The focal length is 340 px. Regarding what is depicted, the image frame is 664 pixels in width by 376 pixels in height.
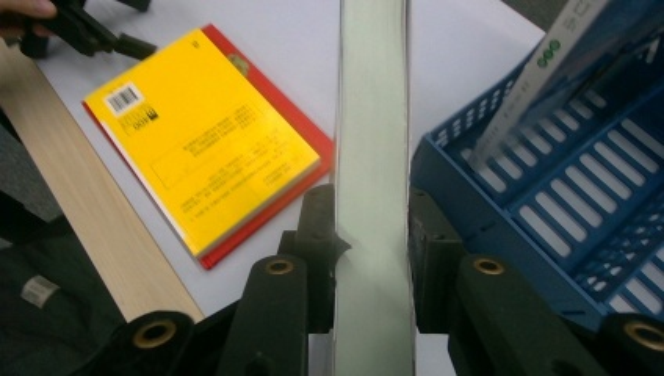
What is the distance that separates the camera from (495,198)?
0.341 meters

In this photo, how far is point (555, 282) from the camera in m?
0.239

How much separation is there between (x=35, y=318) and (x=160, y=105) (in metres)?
0.275

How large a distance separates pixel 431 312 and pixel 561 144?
368 millimetres

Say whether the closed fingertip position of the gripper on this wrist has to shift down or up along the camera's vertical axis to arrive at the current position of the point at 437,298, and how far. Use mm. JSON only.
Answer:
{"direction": "down", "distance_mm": 18}

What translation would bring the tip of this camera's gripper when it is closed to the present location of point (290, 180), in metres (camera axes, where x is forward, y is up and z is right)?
(0.210, 0.016, -0.047)

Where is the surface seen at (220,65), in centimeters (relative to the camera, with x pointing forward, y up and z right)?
(36.9, 13.6, -12.1)

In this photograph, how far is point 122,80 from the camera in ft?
1.197

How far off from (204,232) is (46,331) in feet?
0.772

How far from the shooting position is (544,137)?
36.6cm

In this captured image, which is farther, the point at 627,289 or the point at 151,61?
the point at 151,61

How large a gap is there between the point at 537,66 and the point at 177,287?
352 mm

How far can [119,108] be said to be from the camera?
353mm

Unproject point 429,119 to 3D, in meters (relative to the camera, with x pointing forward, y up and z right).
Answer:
(0.377, 0.077, 0.110)

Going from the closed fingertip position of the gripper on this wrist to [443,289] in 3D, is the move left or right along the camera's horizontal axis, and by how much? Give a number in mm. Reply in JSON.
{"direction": "right", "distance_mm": 18}

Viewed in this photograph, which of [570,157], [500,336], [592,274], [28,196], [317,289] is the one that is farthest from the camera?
[28,196]

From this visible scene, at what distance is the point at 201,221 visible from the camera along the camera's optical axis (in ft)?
1.012

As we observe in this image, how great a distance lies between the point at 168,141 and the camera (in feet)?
1.109

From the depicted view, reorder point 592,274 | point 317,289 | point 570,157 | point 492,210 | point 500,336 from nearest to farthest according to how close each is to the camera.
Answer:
point 500,336 → point 317,289 → point 492,210 → point 592,274 → point 570,157

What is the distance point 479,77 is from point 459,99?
0.042 meters

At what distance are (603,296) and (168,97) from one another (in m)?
0.415

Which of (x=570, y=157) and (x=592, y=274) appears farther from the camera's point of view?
(x=570, y=157)

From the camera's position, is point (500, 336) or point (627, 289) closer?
point (500, 336)

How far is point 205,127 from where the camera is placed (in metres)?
0.343

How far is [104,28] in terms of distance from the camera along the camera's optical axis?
35.7cm

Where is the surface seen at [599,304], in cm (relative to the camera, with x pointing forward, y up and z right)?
(22.2, -7.6, 17.7)

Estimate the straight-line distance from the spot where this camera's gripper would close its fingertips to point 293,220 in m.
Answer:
0.229
